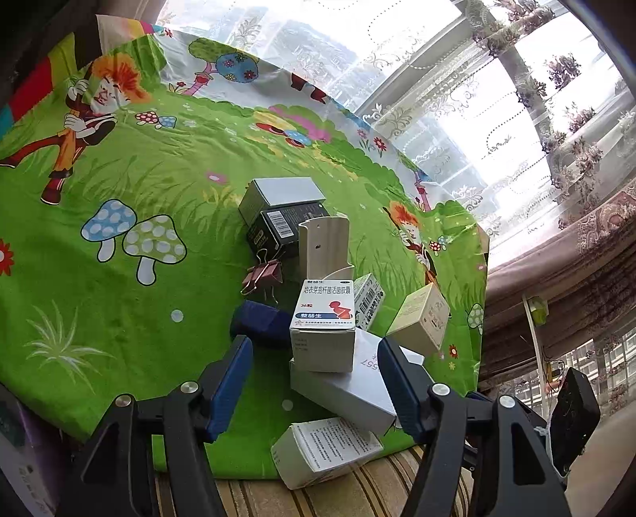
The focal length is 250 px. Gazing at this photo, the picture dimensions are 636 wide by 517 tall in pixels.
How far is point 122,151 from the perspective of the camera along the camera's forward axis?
182 mm

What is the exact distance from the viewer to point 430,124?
1.725 feet

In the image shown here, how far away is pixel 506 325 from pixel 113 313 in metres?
1.974

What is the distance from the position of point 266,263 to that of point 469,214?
1.782 ft

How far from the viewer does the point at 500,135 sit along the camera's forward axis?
478 mm

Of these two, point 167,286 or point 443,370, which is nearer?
point 167,286

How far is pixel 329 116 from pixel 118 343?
1.844 feet

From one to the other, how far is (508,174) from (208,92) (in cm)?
90.5

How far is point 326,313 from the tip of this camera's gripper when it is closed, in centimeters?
3.0

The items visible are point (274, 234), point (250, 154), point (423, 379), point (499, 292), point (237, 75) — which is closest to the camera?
point (423, 379)

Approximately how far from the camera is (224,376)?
83 mm

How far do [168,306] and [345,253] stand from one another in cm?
17.5

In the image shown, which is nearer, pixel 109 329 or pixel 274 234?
pixel 109 329

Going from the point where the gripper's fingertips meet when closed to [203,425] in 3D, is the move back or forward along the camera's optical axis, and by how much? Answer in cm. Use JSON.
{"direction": "back", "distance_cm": 7.0}

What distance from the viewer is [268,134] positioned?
34.9 cm

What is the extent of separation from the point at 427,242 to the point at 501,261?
0.762 m

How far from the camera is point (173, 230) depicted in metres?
0.187

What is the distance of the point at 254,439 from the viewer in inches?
5.89

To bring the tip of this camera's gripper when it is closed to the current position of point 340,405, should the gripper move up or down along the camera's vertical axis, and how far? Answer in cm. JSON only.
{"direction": "down", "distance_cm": 5.7}

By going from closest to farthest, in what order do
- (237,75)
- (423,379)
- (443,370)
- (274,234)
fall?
(423,379)
(274,234)
(443,370)
(237,75)

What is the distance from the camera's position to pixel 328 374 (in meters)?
0.161

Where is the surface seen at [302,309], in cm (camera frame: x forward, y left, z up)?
(16.4, 0.8, -2.3)

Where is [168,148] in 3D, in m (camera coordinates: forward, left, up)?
(0.221, 0.169, 0.148)

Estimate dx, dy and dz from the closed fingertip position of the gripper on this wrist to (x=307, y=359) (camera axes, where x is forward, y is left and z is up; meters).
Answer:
(0.025, 0.004, -0.021)

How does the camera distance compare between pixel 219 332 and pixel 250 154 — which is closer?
pixel 219 332

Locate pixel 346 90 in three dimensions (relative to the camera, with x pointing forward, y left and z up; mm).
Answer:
(493, -84, 470)

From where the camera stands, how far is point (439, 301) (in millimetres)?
301
